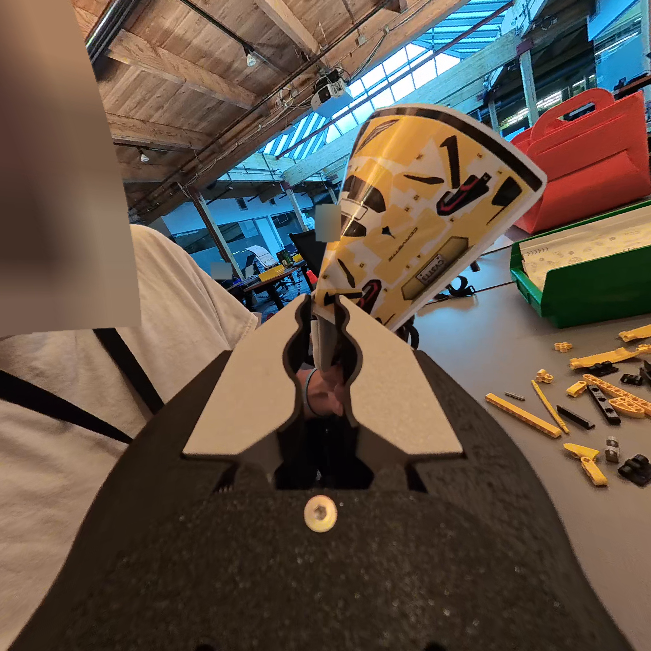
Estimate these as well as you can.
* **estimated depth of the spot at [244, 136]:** 496.1 cm
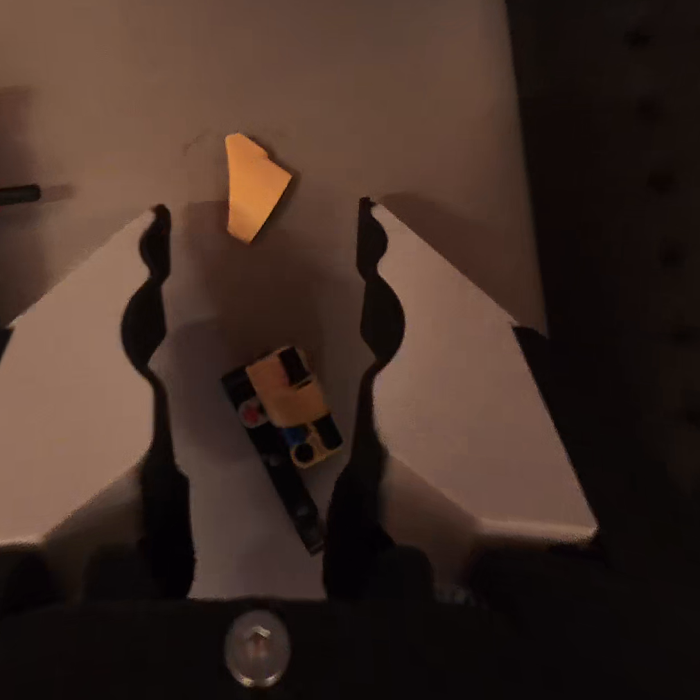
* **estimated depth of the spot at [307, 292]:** 16.8 cm
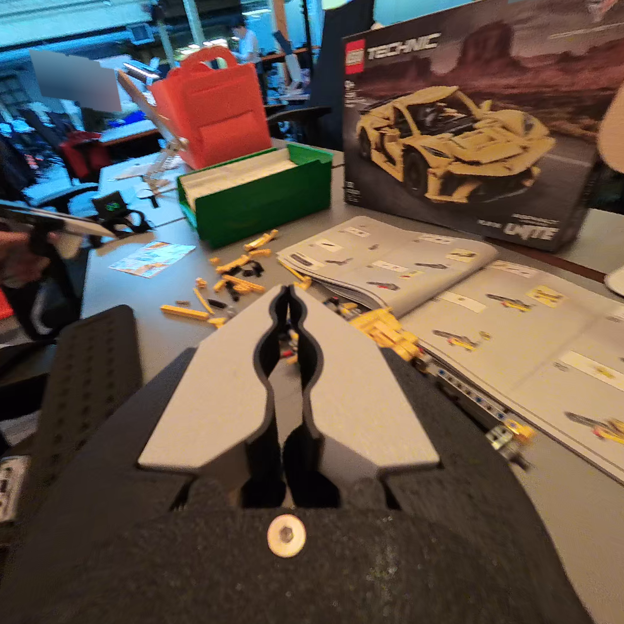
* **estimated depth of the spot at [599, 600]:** 17.2 cm
